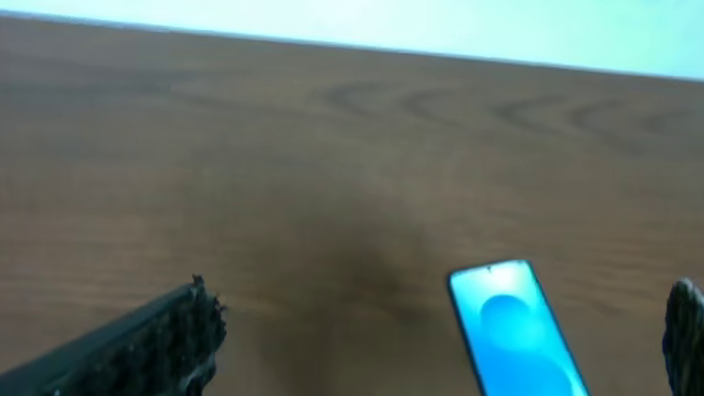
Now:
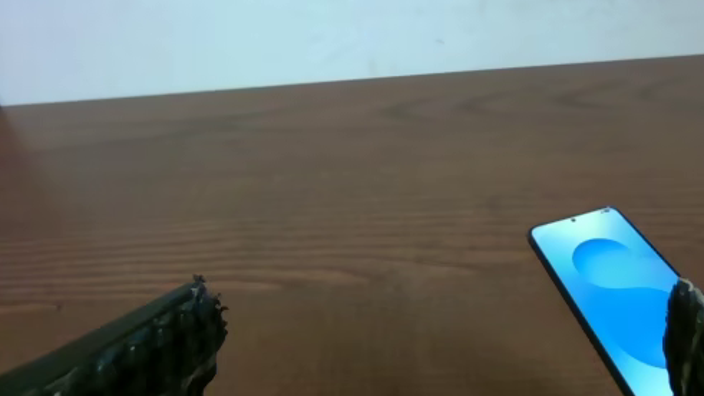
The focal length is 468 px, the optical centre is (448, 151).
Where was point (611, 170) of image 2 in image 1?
[532, 209]
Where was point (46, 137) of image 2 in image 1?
out of view
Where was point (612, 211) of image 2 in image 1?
[524, 265]
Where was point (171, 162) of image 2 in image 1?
[80, 127]
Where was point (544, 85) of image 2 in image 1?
[488, 86]
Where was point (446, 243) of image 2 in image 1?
[370, 278]
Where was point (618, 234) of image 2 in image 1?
[524, 292]
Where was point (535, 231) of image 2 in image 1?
[454, 278]
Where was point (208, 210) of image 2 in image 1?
[126, 203]
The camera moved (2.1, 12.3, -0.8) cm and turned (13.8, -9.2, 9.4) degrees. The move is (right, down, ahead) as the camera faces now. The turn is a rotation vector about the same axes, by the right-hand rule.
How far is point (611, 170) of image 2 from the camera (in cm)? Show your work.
Match in image 1: (532, 209)
Lens distortion: small
With the camera's turn undone = (532, 209) rotated by (-13.8, 9.2, -9.4) degrees = (640, 312)
Parallax in y = 312 - 170 = 142 px
Pixels from centre = 312 - 151 = 161 px
Depth = (focal length × move down - pixels from centre × move ahead) / parallax = (468 × 12.3 - 161 × (-0.8)) / 142 = (5756.4 - (-128.8)) / 142 = 5885.2 / 142 = 41.4 cm
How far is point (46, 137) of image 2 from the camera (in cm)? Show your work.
Match in image 1: out of view, so can't triangulate
Depth ≈ 52.7 cm
